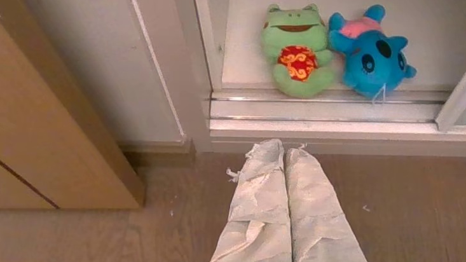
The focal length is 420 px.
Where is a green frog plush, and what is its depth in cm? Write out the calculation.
Position in the image: (295, 32)
Edges: (288, 10), (307, 97)
Apparent size = √((307 − 288)² + (97 − 10)²) = 89 px
Actual size ≈ 16.6 cm
Depth = focal length × actual size ÷ apparent size = 420 × 16.6 ÷ 89 = 78.3 cm
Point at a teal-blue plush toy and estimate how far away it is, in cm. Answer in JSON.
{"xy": [377, 68], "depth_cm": 69.1}
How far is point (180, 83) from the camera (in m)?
0.61
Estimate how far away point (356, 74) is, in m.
0.70
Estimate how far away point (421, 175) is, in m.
0.78
